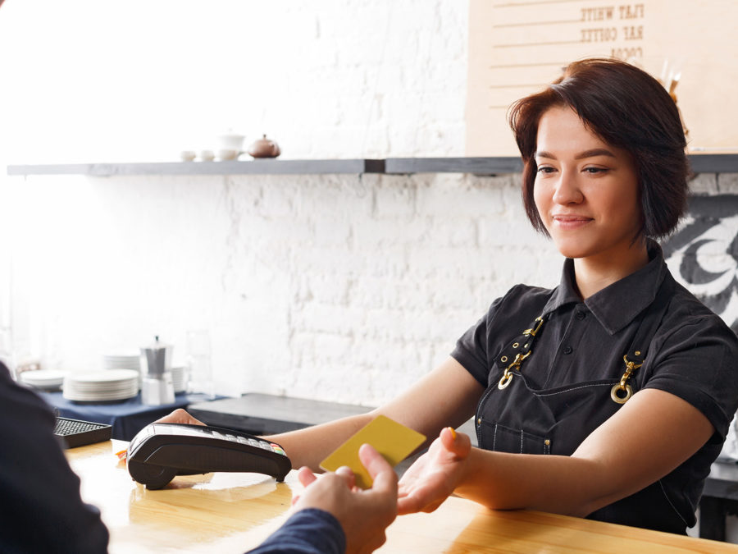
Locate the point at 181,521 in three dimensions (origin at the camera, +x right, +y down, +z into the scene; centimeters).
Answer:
(-26, 34, 126)

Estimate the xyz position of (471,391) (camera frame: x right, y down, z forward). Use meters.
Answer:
(0.22, 0.25, 1.93)

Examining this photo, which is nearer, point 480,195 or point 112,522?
point 112,522

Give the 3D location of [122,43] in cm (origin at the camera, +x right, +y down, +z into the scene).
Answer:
(-111, -104, 405)

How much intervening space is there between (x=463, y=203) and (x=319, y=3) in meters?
1.01

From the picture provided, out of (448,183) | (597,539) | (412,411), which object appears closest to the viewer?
(597,539)

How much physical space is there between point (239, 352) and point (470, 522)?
2640mm

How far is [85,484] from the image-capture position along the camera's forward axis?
1.44 meters

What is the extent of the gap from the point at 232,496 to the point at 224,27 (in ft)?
9.11

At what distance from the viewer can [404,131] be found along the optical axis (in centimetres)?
340

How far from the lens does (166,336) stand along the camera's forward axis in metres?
4.02

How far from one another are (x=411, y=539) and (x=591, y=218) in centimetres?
83

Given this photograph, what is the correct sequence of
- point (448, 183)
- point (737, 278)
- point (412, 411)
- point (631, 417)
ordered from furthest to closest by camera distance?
point (448, 183) > point (737, 278) > point (412, 411) > point (631, 417)

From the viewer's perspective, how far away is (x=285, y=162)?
11.0ft

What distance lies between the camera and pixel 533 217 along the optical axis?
206 cm

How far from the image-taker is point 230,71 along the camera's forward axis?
376 centimetres

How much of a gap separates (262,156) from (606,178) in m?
1.93

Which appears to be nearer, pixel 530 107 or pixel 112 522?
pixel 112 522

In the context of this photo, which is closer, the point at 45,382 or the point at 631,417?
the point at 631,417

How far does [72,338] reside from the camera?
14.2ft

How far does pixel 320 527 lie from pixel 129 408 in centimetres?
271

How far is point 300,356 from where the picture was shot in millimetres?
3680

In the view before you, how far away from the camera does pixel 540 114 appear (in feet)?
6.20
